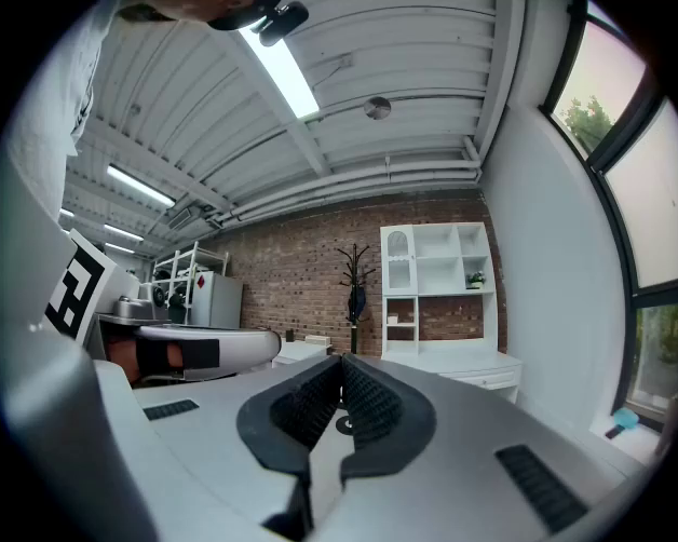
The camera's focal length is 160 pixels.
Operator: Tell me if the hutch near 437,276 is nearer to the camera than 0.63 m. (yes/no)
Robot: no
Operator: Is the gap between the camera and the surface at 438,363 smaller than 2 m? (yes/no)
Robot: yes
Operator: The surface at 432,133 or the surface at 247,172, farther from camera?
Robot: the surface at 247,172
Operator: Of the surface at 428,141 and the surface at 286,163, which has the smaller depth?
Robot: the surface at 428,141
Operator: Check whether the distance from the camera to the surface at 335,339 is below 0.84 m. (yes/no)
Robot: no
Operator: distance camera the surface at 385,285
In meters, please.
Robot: roughly 1.4 m
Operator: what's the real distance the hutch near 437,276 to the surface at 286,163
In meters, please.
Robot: roughly 2.3 m
